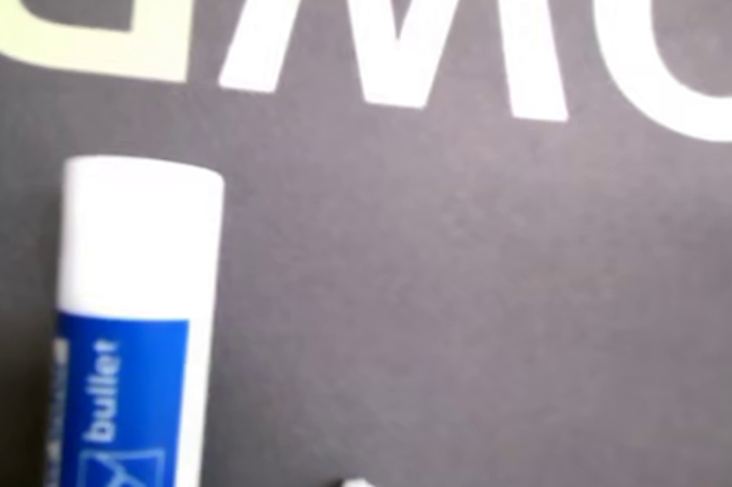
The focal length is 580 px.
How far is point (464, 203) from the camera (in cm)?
8.6
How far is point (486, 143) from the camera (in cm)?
8.7
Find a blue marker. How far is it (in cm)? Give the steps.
Location: (130, 381)
Opposite edges: (53, 391), (205, 401)
Size in pixels = sqrt((205 - 53)^2 + (401 - 391)^2) = 152 px
Real size ≈ 1.7 cm
Distance from the camera = focal length * real size / size in pixels = 580 * 1.7 / 152 = 6.5 cm
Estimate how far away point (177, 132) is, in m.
0.084
